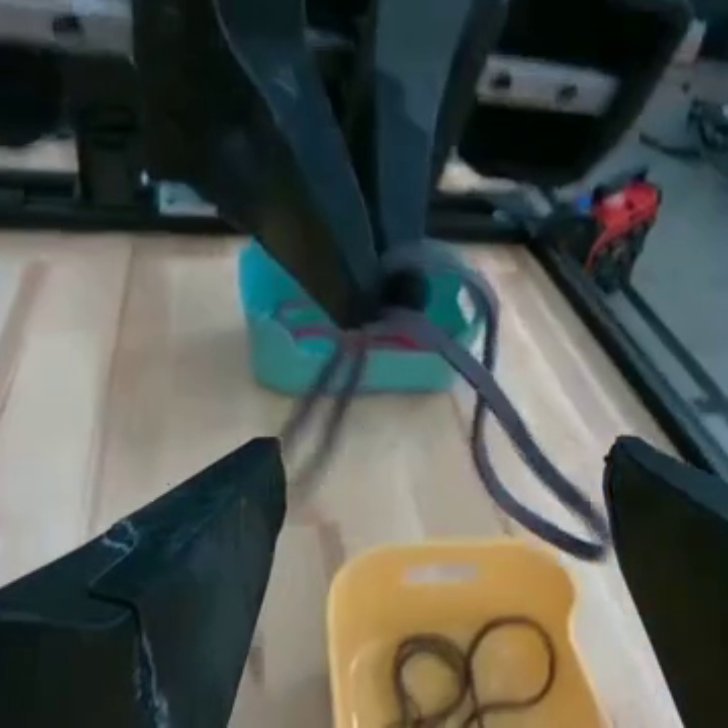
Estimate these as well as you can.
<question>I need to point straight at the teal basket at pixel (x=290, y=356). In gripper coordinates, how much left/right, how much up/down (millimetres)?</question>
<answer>left: 72 millimetres, then down: 81 millimetres</answer>
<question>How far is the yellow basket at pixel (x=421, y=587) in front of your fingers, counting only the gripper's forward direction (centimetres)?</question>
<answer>13.0 centimetres</answer>
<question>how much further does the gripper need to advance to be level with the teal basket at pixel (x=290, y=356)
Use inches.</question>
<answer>10.6 inches</answer>
